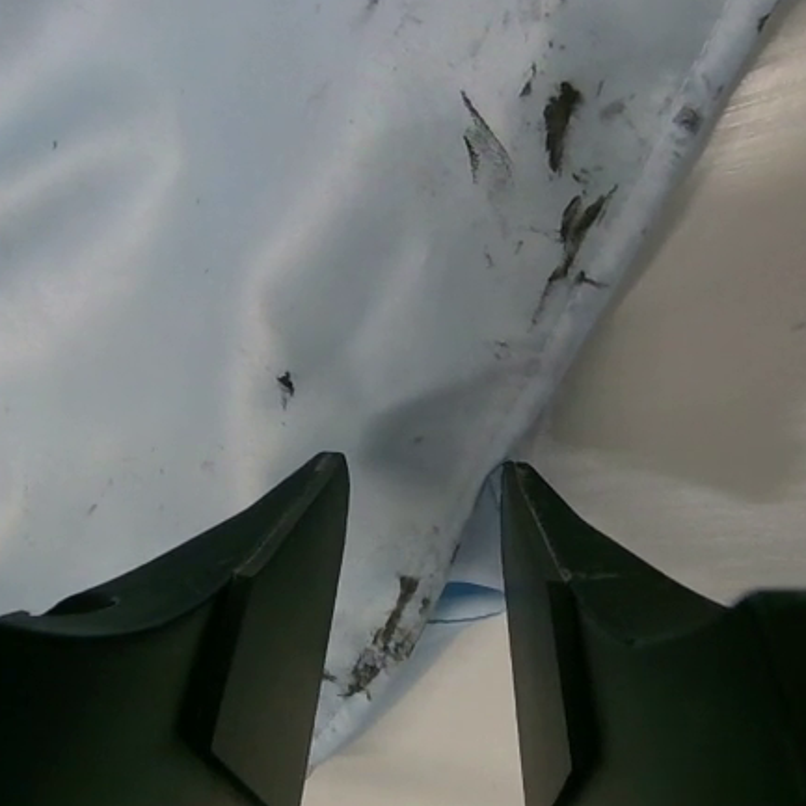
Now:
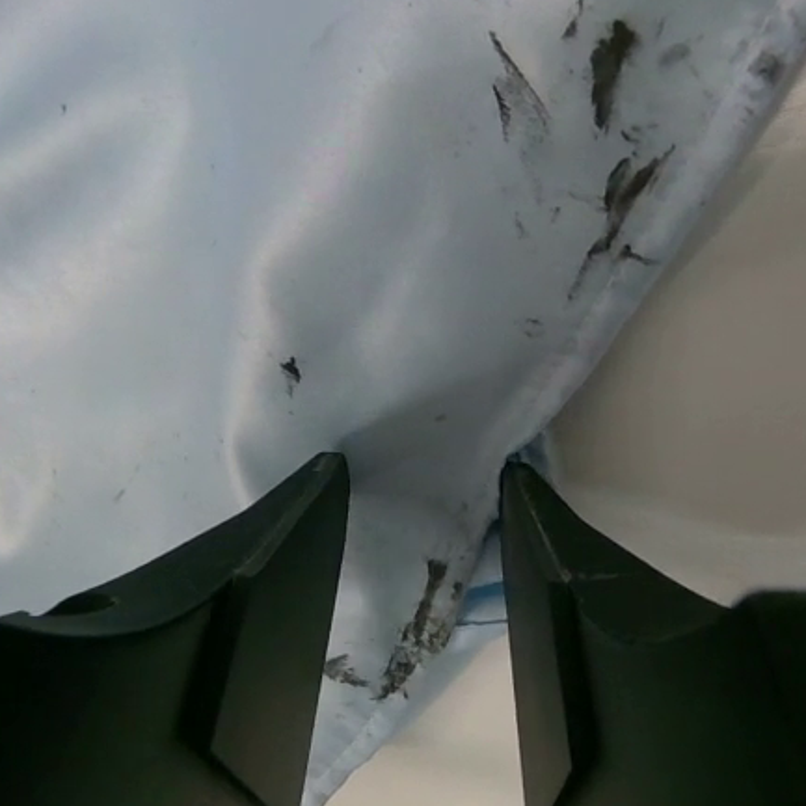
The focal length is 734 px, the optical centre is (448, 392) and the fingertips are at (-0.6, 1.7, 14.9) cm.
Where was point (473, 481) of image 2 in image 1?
[445, 503]
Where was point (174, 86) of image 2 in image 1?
[163, 129]
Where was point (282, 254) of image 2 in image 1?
[279, 278]
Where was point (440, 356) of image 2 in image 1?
[422, 371]
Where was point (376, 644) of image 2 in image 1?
[348, 641]
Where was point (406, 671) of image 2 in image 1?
[372, 673]
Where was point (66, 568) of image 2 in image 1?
[34, 582]
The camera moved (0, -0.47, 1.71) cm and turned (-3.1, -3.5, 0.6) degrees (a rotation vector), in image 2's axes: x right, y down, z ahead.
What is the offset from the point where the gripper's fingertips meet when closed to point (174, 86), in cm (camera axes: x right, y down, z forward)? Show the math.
Same point in image 1: (163, 129)
Lens distortion: small
With the camera's turn undone = (163, 129) rotated by (3.1, 3.5, -0.6) degrees = (205, 92)
Shift in x = 205 - 174 = 31 px
Pixels from centre = 205 - 448 = -243 px
Depth = (focal length · move right - pixels from centre · move ahead) / shift = (734 · 0 - (-243) · 1.71) / 31 = (0 - (-415.53)) / 31 = 415.53 / 31 = 13.4 cm
Right of the camera = (x - centre x) · depth / focal length = (174 - 448) · 13.4 / 734 = -5.0 cm
Down from the camera = (y - centre y) · depth / focal length = (86 - 392) · 13.4 / 734 = -5.6 cm
From the fingertips = (right, down, depth) - fingertips = (-5.0, -5.6, 13.4) - (-0.6, 1.7, 14.9) = (-4.4, -7.3, -1.5) cm
Between the fingers? no
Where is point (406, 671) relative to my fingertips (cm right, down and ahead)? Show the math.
Same point in image 1: (372, 673)
Lens distortion: small
With the camera's turn undone = (372, 673) rotated by (3.1, 3.5, -0.6) degrees = (421, 628)
Shift in y = 628 - 671 = -43 px
Pixels from centre = 628 - 392 = 236 px
Depth = (focal length · move down - pixels from centre · move ahead) / shift = (734 · (-0.47) - 236 · 1.71) / (-43) = (-344.98 - 403.56) / (-43) = -748.54 / (-43) = 17.4 cm
Right of the camera = (x - centre x) · depth / focal length = (406 - 448) · 17.4 / 734 = -1.0 cm
Down from the camera = (y - centre y) · depth / focal length = (671 - 392) · 17.4 / 734 = 6.6 cm
From the fingertips = (right, down, depth) - fingertips = (-1.0, 6.6, 17.4) - (-0.6, 1.7, 14.9) = (-0.4, 4.9, 2.5) cm
Between the fingers? no
